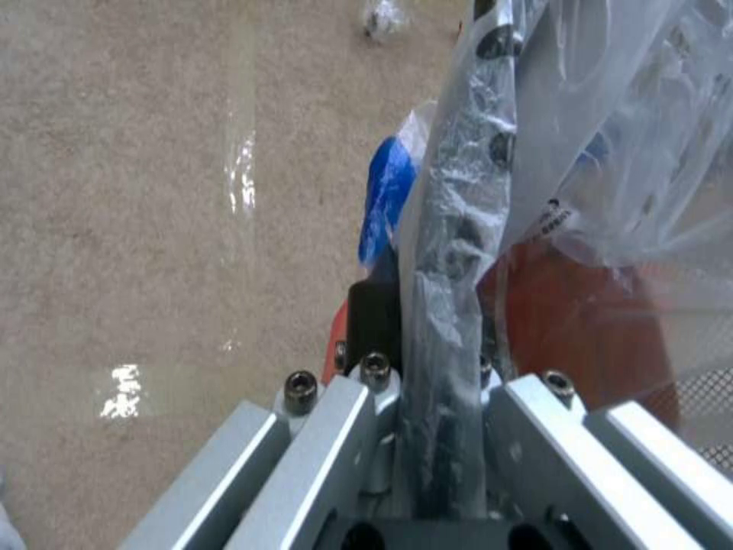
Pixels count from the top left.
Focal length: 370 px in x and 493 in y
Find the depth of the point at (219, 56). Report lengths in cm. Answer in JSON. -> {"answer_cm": 60.1}
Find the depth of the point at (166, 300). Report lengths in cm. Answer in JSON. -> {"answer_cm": 43.5}
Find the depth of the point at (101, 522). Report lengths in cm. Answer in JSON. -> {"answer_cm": 34.4}
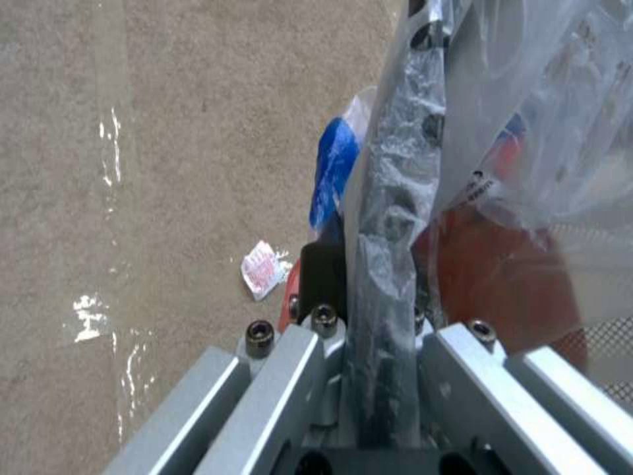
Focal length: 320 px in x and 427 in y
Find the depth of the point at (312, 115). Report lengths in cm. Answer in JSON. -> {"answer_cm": 54.3}
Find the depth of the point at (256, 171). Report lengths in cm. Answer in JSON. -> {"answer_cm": 47.7}
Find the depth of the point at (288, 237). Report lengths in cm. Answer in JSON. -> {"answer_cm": 46.0}
